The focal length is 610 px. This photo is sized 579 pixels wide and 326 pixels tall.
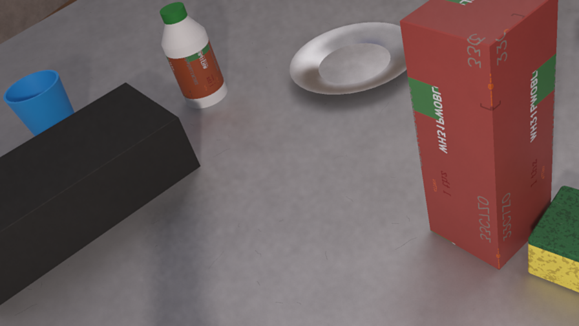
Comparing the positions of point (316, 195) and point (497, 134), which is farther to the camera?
point (316, 195)

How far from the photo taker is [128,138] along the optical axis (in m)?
0.628

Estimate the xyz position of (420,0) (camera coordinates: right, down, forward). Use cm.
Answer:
(18.2, -22.7, 84.5)

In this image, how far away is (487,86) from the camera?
372 millimetres

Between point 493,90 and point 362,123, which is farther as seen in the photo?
point 362,123

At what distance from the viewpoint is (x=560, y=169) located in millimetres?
545

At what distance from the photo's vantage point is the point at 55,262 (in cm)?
61.1

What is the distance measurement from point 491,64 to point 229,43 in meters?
0.581

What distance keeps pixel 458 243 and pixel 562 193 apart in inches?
3.54

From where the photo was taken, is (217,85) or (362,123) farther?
(217,85)

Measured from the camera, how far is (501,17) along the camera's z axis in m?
0.371

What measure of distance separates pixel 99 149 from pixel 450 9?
390 mm

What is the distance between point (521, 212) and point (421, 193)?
4.50 inches

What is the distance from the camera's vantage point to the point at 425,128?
446 millimetres

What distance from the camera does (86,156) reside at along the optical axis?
0.622m

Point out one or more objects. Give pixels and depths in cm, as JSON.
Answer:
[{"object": "box", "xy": [484, 118], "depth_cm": 39.0}, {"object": "cup", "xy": [42, 105], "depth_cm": 71.4}, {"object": "plate", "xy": [350, 59], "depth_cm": 76.6}, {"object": "bottle", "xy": [191, 57], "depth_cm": 72.7}]

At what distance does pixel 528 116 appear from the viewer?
414 millimetres

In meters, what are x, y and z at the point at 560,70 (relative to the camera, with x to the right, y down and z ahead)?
(0.291, -0.099, 0.650)
